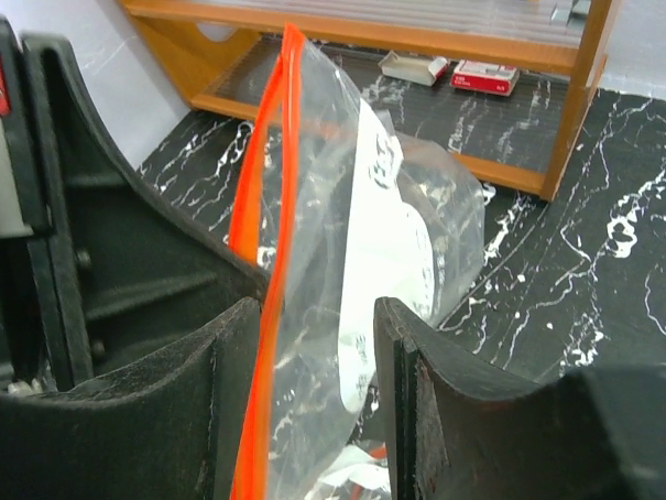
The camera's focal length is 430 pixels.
- range offset point (519, 99) behind point (423, 413) (centimetres): 40.8
- proximity winner point (466, 469) vs point (195, 278): point (466, 469)
- point (250, 199) vs point (499, 382) closest: point (499, 382)
- viewer distance to point (246, 186) (centimetres): 16.6
- true distance point (246, 186) to point (519, 99) (centimetres): 43.2
